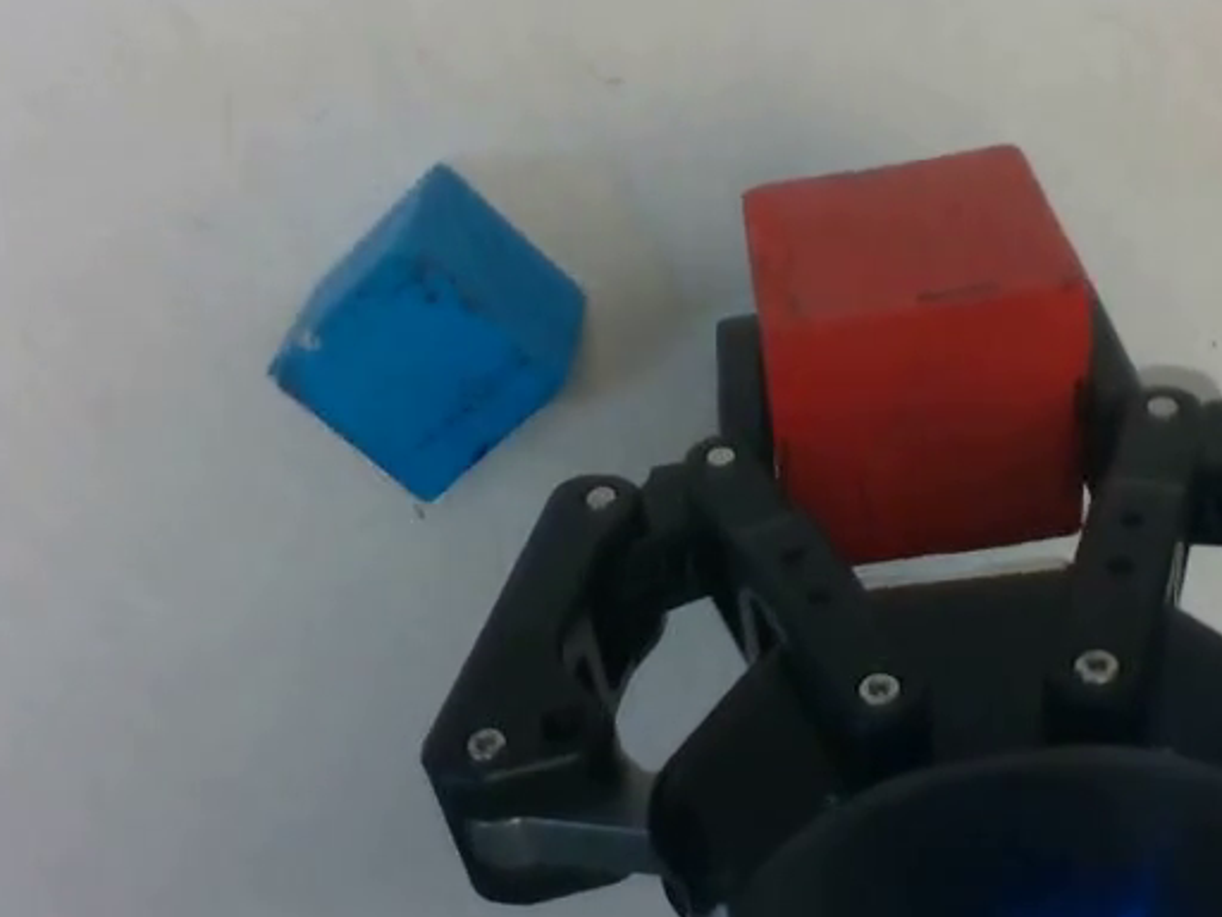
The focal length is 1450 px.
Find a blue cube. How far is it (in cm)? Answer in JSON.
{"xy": [428, 330], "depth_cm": 33.0}
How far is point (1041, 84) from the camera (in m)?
0.346
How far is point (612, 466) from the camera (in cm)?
40.9
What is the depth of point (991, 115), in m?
0.351
